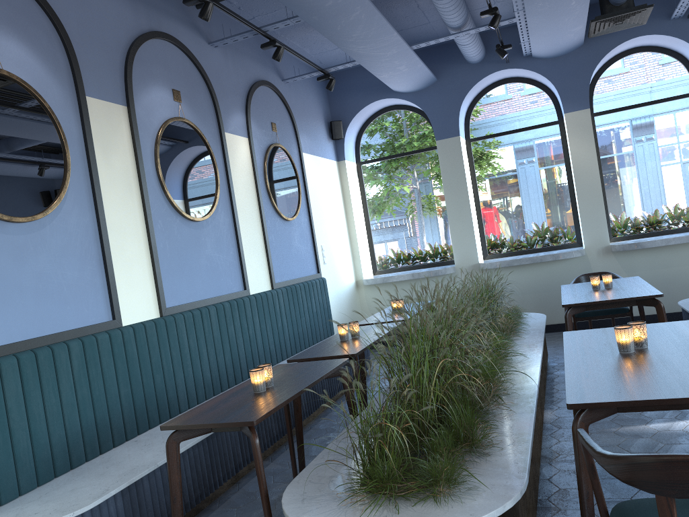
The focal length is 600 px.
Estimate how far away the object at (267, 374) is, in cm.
321.8
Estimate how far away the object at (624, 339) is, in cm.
274.3
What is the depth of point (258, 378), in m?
3.086
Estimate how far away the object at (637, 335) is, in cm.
278.9
